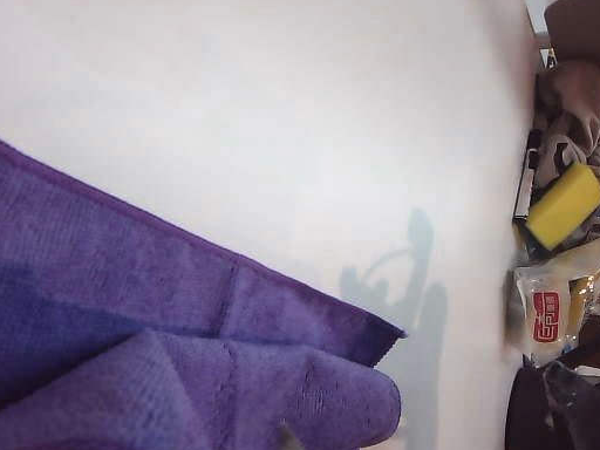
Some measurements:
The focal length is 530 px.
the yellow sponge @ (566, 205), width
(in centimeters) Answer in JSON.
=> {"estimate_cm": 7.0}
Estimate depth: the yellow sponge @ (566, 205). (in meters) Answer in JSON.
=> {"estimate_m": 0.701}
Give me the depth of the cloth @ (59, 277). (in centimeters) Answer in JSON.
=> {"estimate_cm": 16.5}
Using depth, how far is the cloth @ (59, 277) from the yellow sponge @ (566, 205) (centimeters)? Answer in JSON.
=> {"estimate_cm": 70.6}
